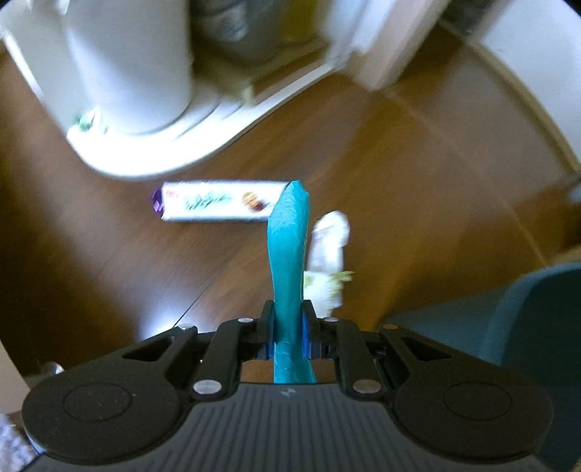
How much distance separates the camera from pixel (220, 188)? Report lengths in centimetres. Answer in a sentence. Measured from the camera, pixel (220, 188) is 33.8 cm away.
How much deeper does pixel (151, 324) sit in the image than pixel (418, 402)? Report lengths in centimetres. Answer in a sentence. Along the optical axis, pixel (151, 324) is offset behind pixel (418, 402) by 27.7 cm.
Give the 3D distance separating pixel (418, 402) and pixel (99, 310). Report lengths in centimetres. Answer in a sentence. From pixel (418, 402) to pixel (99, 310) it is 39.9 cm.
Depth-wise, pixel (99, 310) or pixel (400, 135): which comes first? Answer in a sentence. Measured from the camera, the closer of pixel (99, 310) and pixel (400, 135) is pixel (99, 310).
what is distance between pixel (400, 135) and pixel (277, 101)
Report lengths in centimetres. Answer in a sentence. The real-world distance between pixel (400, 135) and pixel (277, 101) is approximately 25.9 cm.
